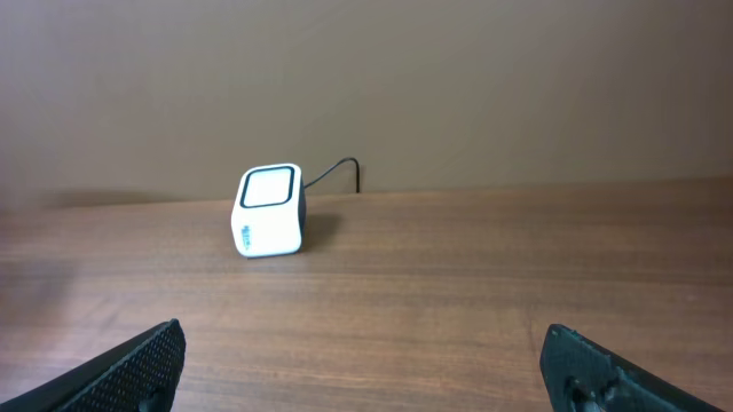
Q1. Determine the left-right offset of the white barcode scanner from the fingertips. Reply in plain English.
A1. 4.9 inches to the left to line up with the white barcode scanner.

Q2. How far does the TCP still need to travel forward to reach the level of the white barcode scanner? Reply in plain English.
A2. It's 14.2 inches.

